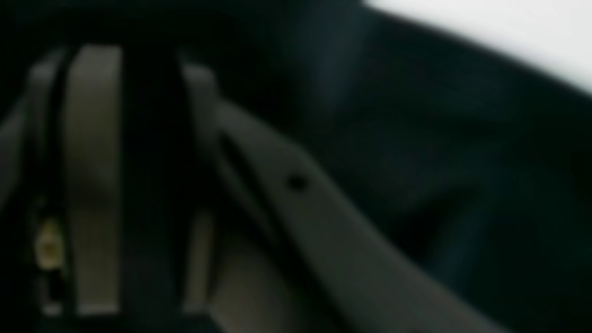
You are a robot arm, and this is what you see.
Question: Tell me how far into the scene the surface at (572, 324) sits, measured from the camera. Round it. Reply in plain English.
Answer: Roughly 18 cm.

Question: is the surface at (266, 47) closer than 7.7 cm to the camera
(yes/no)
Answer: No.

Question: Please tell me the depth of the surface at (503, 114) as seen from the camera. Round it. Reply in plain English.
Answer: Maybe 17 cm.

